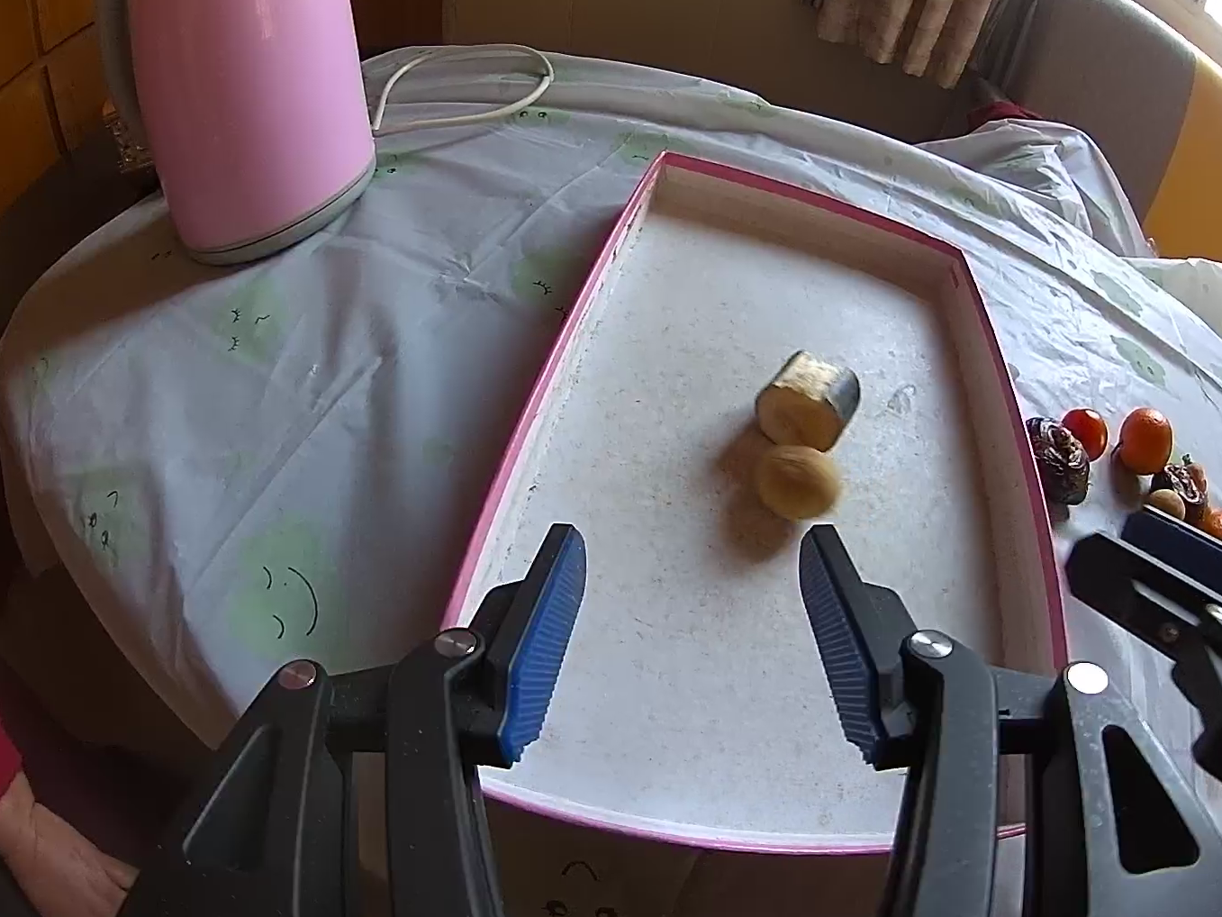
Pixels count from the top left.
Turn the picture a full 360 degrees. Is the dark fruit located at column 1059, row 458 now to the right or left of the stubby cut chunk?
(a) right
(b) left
(a)
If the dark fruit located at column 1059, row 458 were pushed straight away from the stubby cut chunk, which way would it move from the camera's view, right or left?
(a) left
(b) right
(b)
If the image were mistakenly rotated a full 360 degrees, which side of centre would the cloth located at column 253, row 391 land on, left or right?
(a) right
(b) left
(b)
